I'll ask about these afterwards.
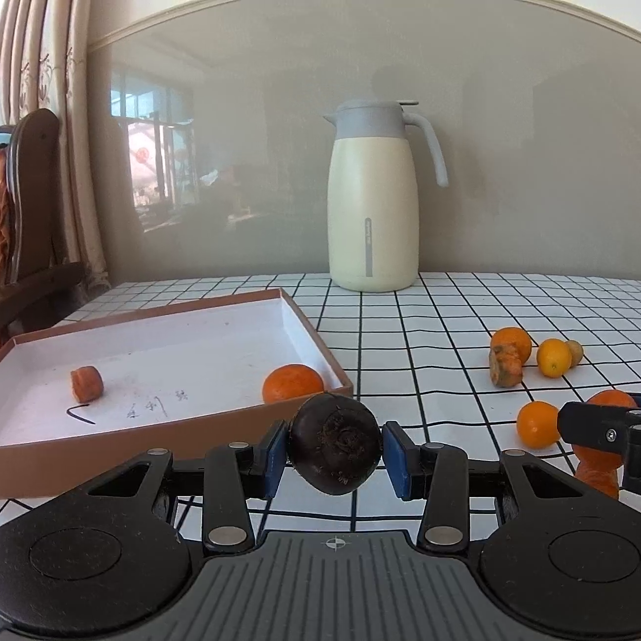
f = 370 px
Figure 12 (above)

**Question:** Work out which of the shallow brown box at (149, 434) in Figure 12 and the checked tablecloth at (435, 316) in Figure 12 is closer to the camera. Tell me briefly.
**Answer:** the shallow brown box

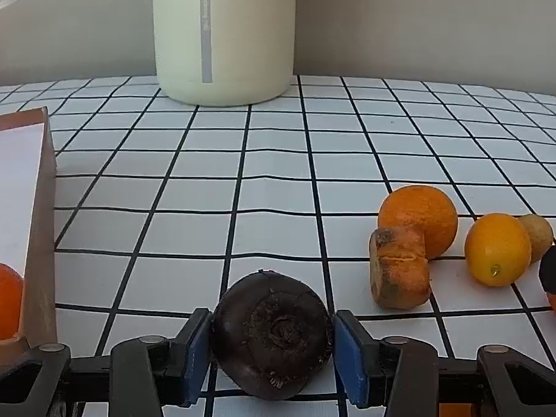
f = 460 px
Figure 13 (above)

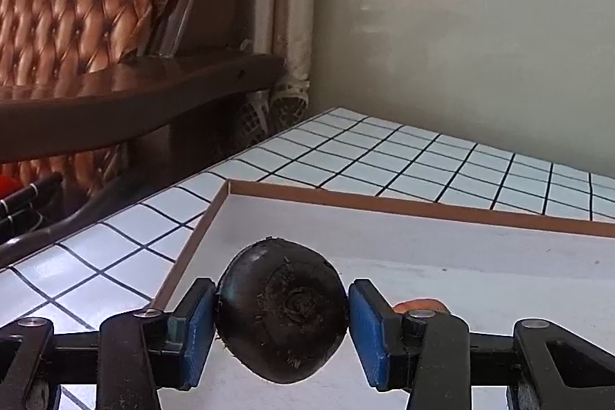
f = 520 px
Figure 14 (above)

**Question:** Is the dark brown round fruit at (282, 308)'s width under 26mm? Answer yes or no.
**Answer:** no

